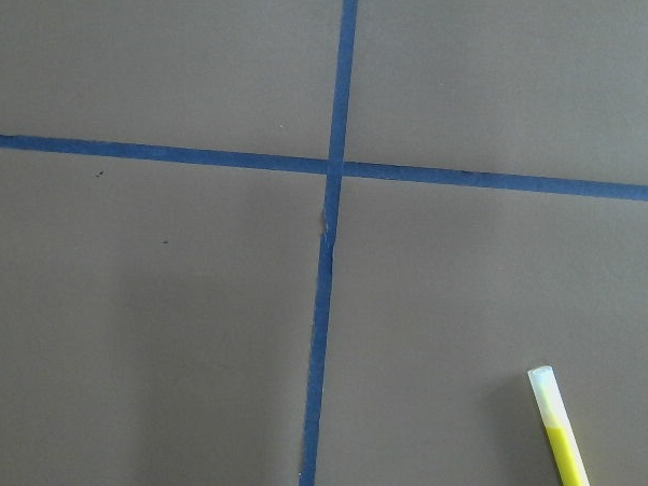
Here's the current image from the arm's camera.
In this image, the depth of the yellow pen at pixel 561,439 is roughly 314 millimeters.
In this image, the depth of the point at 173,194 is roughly 339 millimeters.
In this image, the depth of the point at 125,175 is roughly 341 millimeters.
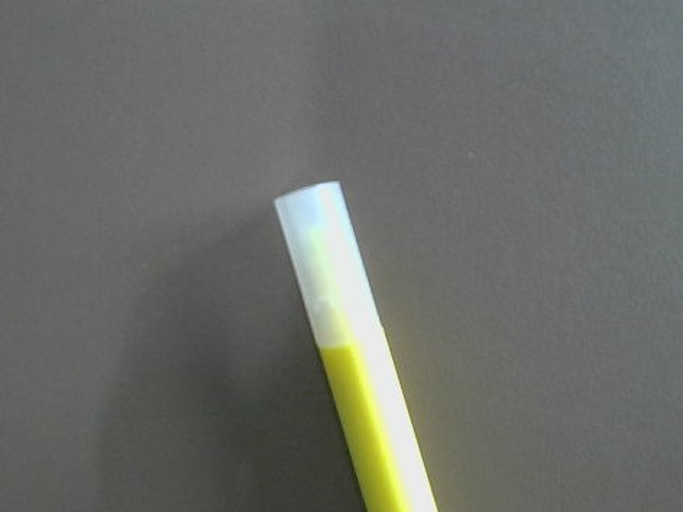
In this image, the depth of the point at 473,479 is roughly 160 millimeters.
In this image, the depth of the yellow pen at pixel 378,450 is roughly 147 millimeters.
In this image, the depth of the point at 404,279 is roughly 160 millimeters.
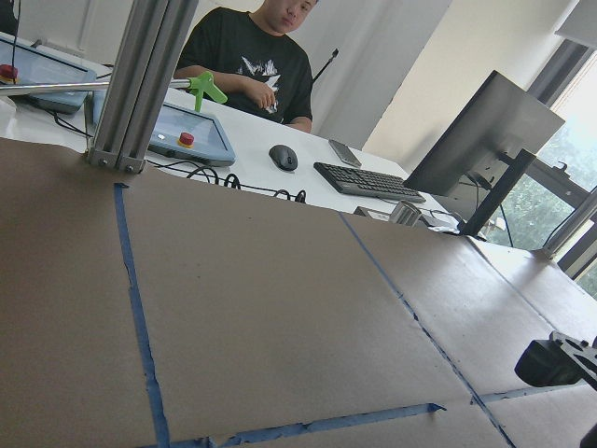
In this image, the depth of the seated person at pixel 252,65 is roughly 1684 millimeters.
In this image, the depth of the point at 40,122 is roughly 773 millimeters.
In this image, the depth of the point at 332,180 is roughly 1229 millimeters.
